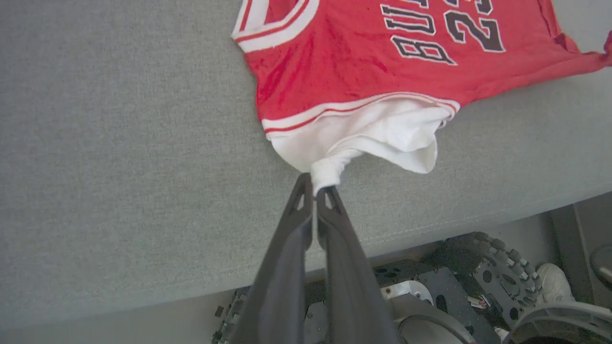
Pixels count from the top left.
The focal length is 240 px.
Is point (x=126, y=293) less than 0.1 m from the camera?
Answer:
No
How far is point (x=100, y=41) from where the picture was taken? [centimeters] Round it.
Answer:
18 cm
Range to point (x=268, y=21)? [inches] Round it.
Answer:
8 in
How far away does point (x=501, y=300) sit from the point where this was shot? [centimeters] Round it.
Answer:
46 cm
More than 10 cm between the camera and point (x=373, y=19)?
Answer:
Yes
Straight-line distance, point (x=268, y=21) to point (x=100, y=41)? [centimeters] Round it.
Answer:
14 cm
